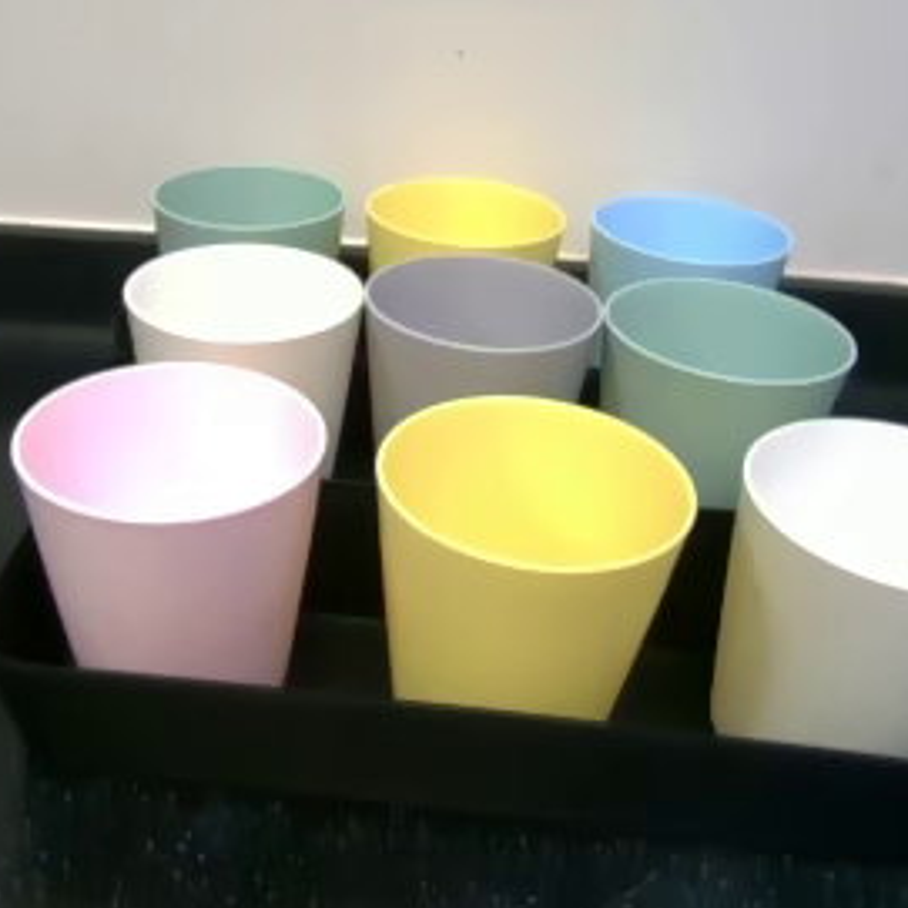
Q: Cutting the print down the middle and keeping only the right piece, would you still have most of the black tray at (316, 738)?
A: no
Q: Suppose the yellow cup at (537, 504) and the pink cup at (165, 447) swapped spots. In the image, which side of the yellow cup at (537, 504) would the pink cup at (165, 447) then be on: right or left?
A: right
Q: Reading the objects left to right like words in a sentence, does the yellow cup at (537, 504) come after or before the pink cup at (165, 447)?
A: after
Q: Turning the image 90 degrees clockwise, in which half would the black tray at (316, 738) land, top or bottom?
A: top
